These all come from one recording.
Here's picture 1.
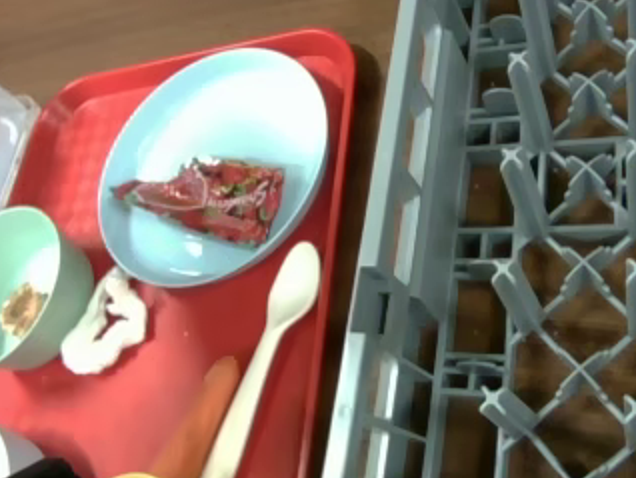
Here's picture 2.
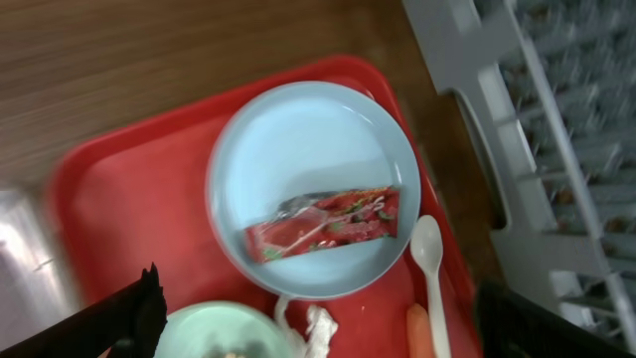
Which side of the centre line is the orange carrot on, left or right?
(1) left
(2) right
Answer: 2
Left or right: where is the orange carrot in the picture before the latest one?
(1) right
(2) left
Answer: 2
